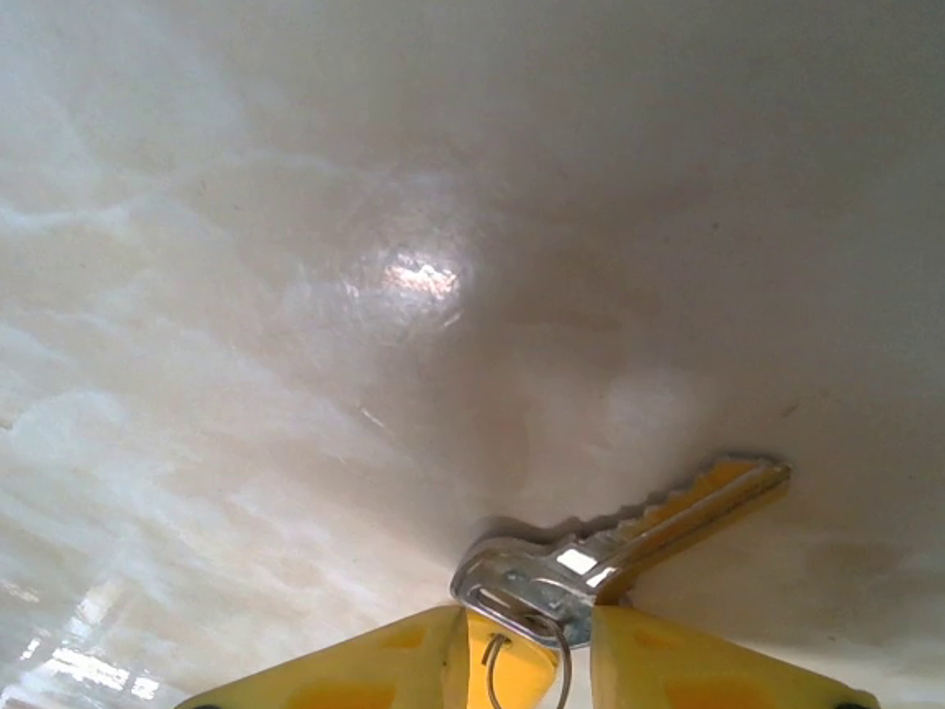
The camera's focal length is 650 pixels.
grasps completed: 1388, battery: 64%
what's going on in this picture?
a silver key with a thin metal ring sits on a shiny, marbled beige surface, right by the yellow fingers of a gripper.

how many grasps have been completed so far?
1388 grasps have been completed.

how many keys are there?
there's just one key.

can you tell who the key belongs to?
no, i can't tell who owns it from the photo.

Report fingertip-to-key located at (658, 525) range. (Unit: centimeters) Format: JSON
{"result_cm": 2.9}

